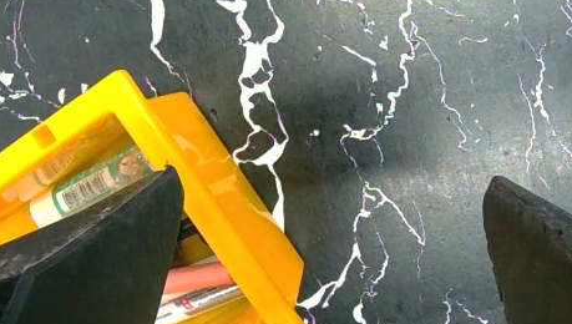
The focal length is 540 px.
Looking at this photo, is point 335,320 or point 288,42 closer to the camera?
point 288,42

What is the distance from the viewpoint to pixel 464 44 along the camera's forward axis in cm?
23.7

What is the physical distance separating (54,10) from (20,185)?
0.093 meters

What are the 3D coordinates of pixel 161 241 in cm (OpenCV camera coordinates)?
(-3.0, 1.9, 13.8)

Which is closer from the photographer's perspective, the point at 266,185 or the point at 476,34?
the point at 476,34

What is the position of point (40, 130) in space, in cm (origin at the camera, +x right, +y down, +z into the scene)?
(-8.0, -1.1, 18.5)

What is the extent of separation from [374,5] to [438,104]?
2.12 inches

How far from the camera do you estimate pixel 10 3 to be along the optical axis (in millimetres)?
259

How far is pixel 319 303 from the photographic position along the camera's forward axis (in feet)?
0.887

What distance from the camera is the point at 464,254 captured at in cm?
25.7

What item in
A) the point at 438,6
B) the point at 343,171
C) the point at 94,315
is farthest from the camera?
the point at 343,171

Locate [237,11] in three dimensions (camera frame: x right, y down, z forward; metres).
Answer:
(-0.022, -0.069, 0.247)

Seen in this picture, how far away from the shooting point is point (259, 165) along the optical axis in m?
0.260

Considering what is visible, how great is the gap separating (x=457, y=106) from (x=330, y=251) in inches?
3.62

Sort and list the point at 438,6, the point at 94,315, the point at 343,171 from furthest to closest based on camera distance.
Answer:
the point at 343,171 → the point at 438,6 → the point at 94,315

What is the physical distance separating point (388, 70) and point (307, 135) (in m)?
0.048

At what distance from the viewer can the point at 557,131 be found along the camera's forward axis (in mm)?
239

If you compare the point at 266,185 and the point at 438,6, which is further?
the point at 266,185

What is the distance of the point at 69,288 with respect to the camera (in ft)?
0.308

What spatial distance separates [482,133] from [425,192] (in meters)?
0.038

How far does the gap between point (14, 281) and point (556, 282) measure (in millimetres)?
90

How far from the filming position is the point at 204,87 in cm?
25.6

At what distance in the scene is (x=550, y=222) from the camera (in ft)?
0.332
